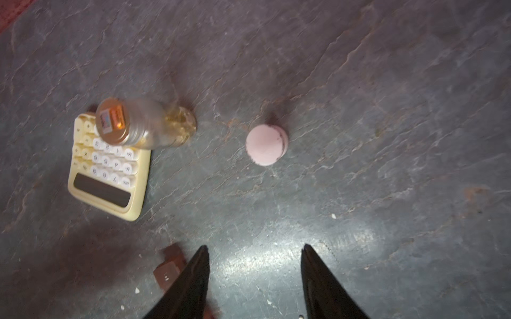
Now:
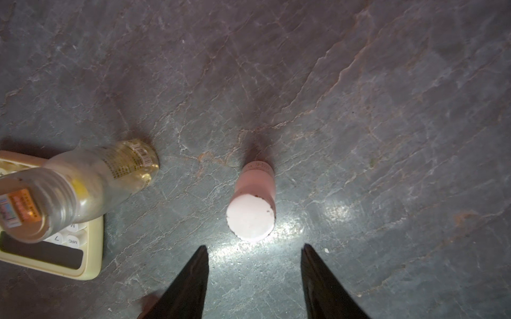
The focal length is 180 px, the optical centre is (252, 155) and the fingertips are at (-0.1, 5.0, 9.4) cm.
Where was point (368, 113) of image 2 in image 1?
[373, 88]
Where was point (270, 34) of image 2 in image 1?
[292, 26]
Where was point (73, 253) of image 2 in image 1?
[124, 195]
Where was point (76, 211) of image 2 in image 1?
[141, 135]
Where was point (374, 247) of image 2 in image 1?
[381, 217]
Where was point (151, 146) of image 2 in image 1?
[192, 113]
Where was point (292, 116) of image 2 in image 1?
[306, 90]
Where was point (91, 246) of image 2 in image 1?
[137, 191]
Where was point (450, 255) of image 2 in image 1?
[463, 232]
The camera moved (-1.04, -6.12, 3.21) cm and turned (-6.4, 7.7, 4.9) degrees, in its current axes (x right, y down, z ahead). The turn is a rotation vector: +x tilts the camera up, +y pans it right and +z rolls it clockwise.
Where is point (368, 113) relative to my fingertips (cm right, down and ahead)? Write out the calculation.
Match in image 1: (373, 88)
Lens distortion: small
Corrected for the turn = (373, 88) rotated by (6.4, -7.7, -4.9) degrees = (339, 61)
Parallax in y = 61 - 113 = -52 px
Pixels from centre = 61 - 155 = -94 px
Depth = (focal length * move down - pixels from centre * move ahead) / parallax = (180 * (-6.12) - (-94) * 3.21) / (-52) = (-1101.6 - (-301.74)) / (-52) = -799.86 / (-52) = 15.4 cm
Right of the camera ≈ 9.9 cm
Down from the camera ≈ -3.4 cm
From the fingertips = (right, down, depth) - fingertips = (9.9, -3.4, 15.4) - (-0.1, 5.0, 9.4) = (10.0, -8.4, 6.0) cm
Would the fingertips close on that exact spot? no
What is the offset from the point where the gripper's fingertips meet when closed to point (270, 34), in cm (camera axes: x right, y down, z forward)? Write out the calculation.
Match in image 1: (292, 26)
Lens distortion: small, but non-square pixels can throw off triangulation
Depth by eye ≈ 15.6 cm
Right of the camera ≈ 1.6 cm
Down from the camera ≈ -9.8 cm
From the fingertips = (right, down, depth) - fingertips = (1.6, -9.8, 15.6) - (-0.1, 5.0, 9.4) = (1.7, -14.8, 6.2) cm
Would the fingertips close on that exact spot? no
